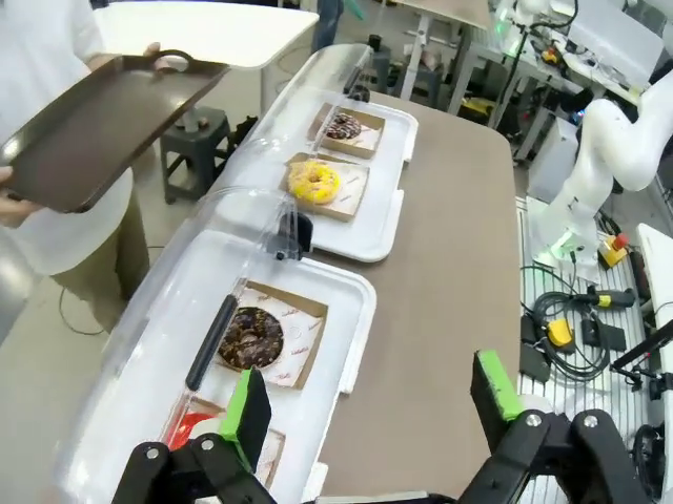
The distance from the camera to pixel (x=429, y=286) comes out to 0.61 m.
The front-to-back separation from the chocolate donut @ (x=249, y=336) back to pixel (x=626, y=37) is 0.97 m.
The camera sees pixel (x=212, y=43) at a depth of 1.08 m.
Depth comparison of pixel (x=277, y=286) and pixel (x=603, y=456): the farther is pixel (x=277, y=286).
